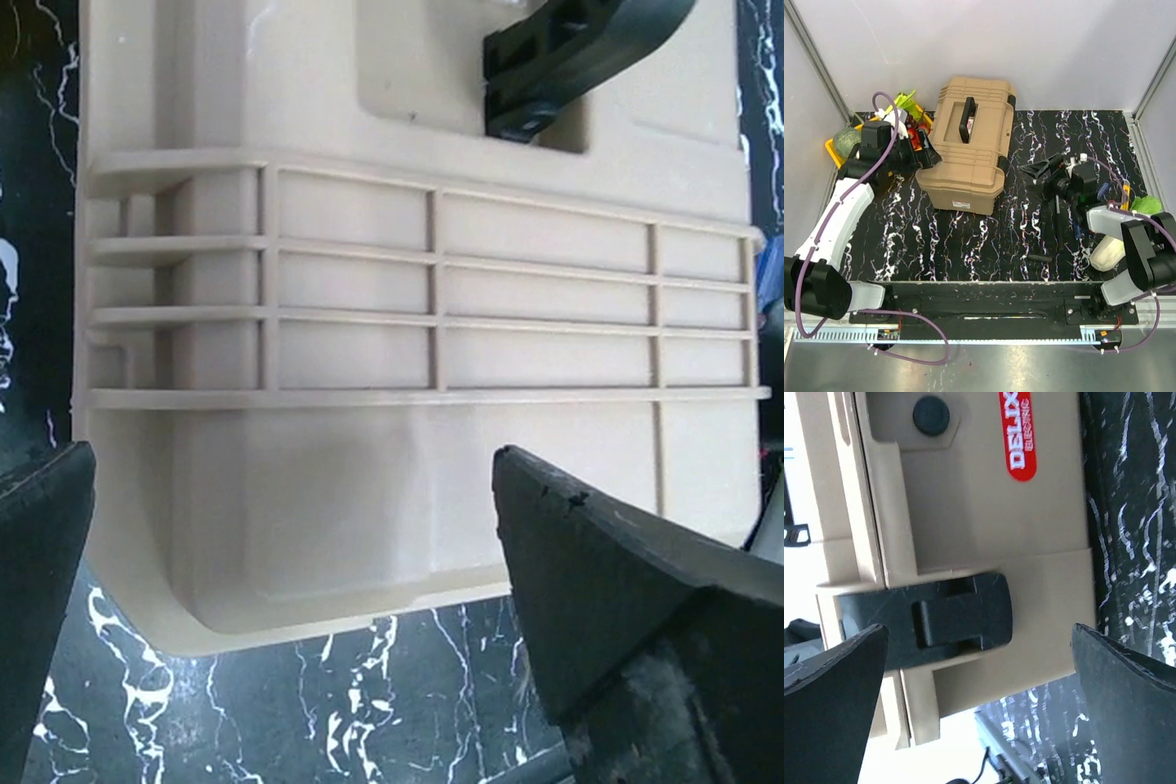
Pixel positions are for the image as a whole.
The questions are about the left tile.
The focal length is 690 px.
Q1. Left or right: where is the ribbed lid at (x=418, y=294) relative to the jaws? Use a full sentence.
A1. The side of the gripper that the ribbed lid at (x=418, y=294) is on is the right.

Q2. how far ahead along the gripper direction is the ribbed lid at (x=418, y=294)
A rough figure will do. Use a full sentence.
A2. In the pointing direction, the distance still to close between the jaws and the ribbed lid at (x=418, y=294) is 5cm.

